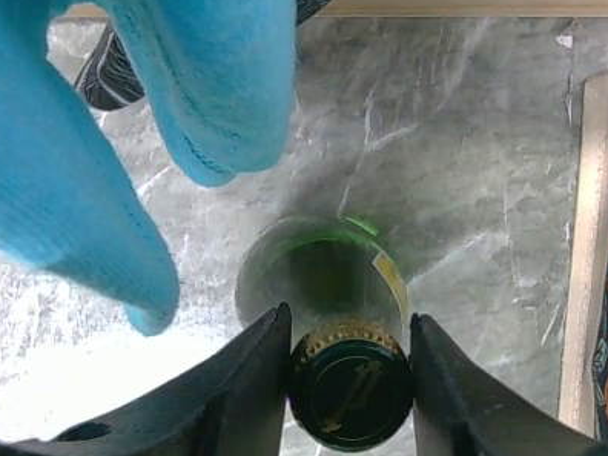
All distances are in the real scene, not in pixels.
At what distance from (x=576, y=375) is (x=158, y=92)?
0.28 meters

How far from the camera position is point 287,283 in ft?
0.63

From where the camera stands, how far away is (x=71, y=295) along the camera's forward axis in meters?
0.31

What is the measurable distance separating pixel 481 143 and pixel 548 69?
0.176ft

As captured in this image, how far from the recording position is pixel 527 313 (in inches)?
12.50

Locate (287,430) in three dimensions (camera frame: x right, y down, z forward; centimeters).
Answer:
(-0.8, 10.8, 31.8)

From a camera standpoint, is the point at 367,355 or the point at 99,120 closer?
the point at 367,355

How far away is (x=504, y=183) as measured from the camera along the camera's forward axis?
31.3 cm

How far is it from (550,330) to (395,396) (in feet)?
0.74

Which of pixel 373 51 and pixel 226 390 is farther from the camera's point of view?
pixel 373 51

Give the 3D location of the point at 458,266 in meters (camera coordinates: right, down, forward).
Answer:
(0.083, 0.021, 0.315)

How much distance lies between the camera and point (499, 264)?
0.32 meters

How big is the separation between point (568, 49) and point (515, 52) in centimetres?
3.0

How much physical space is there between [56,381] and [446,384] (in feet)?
0.88

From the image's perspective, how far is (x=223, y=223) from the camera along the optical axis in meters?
0.31

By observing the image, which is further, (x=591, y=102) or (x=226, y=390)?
(x=591, y=102)

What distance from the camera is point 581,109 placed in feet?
1.02

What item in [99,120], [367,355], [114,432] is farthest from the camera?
[99,120]

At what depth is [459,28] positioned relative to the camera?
12.08 inches

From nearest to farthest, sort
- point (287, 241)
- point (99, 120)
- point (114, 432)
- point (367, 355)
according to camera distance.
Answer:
point (114, 432)
point (367, 355)
point (287, 241)
point (99, 120)

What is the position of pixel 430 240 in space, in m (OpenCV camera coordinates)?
(0.067, 0.007, 0.313)

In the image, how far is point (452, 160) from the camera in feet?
1.02
